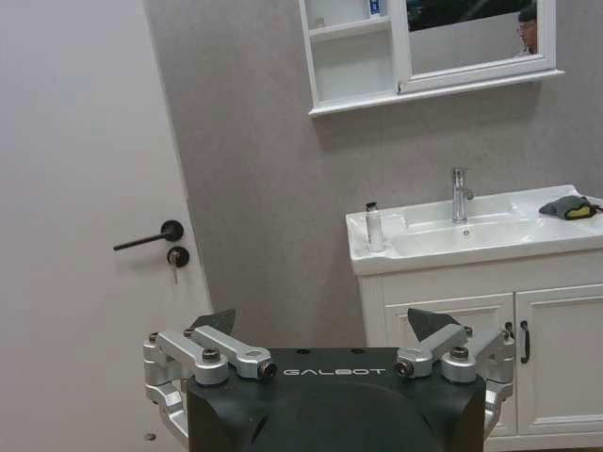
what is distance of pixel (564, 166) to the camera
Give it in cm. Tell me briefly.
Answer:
I'd estimate 130.7 cm.
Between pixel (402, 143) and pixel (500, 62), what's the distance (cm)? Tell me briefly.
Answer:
approx 38.0 cm
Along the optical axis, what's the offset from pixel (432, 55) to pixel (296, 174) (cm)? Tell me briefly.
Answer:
The gap is 20.9 cm.
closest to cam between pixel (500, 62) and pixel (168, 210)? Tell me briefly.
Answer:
Pixel (168, 210) is nearer.
